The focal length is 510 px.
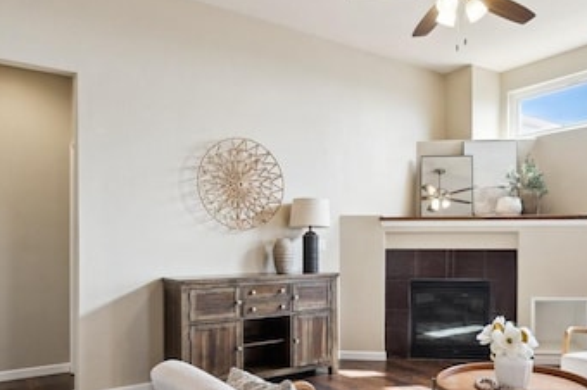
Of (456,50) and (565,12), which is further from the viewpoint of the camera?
(456,50)

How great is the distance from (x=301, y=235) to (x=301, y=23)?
6.59ft

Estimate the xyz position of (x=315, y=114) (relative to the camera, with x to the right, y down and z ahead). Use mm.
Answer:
(251, -796, 5293)

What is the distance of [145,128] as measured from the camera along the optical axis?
4.47 m

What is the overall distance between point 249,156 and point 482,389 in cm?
309

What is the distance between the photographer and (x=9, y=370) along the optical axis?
483 centimetres

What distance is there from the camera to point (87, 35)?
4340mm

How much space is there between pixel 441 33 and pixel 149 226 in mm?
3270

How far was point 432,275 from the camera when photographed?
512 cm

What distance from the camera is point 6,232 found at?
495 centimetres

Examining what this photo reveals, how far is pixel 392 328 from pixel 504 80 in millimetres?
3255

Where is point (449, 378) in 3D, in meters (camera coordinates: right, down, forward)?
(0.90, 1.06, 2.74)

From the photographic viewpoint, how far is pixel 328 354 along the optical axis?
4.62 meters

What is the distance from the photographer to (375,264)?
17.1 feet

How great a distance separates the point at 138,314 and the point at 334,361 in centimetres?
172

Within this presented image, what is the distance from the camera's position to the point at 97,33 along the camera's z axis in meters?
4.38

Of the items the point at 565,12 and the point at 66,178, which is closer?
the point at 565,12

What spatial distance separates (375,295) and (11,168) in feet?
11.5

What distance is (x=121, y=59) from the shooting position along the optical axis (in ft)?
14.6

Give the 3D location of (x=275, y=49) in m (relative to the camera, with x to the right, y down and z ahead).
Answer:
(-0.13, -1.37, 5.13)
